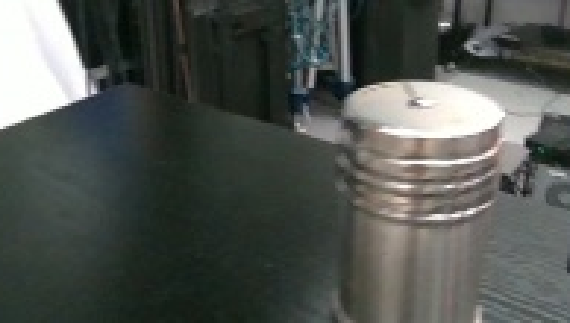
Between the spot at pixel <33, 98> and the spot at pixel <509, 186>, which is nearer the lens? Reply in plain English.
Pretty sure it's the spot at pixel <509, 186>.
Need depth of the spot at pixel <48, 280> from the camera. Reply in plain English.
About 23 cm from the camera.
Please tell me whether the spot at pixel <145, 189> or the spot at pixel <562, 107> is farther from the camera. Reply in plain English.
My answer is the spot at pixel <562, 107>.
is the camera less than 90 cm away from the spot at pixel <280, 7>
no
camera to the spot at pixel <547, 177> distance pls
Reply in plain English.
It's roughly 157 cm from the lens.
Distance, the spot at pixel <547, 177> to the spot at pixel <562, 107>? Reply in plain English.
roughly 125 cm
